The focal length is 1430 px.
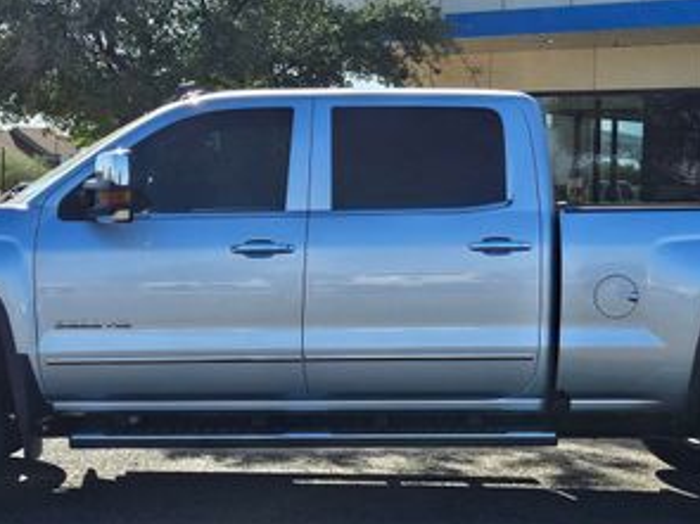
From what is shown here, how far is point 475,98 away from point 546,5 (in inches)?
486

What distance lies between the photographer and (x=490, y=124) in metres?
7.08

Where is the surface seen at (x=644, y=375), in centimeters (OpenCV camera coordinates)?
(141, 55, 685)

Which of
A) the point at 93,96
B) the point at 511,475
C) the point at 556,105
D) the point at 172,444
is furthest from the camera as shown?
the point at 556,105

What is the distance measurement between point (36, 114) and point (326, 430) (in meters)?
11.8

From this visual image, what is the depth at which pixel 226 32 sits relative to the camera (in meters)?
15.2

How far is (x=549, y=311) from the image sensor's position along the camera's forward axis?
6.81 meters

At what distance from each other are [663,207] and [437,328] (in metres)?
1.26

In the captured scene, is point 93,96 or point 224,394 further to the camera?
point 93,96

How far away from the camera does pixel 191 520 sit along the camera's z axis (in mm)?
6979

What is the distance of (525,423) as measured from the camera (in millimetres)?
6855

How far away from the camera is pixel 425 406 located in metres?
6.87

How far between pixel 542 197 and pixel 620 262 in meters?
0.49

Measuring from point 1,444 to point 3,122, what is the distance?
11.9m

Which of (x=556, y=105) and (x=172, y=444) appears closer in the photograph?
(x=172, y=444)

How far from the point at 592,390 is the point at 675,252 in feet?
2.53

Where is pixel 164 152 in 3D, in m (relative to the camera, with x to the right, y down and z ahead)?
(-0.90, -0.53, 7.01)

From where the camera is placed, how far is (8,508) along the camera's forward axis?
7211mm

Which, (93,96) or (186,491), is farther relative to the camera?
(93,96)

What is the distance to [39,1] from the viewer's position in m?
14.9

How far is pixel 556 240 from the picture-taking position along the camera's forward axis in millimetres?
6841

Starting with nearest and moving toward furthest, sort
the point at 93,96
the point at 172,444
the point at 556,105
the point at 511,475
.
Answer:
the point at 172,444 < the point at 511,475 < the point at 93,96 < the point at 556,105

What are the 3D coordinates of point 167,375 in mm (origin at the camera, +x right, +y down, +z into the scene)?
(-869, 542, 6823)
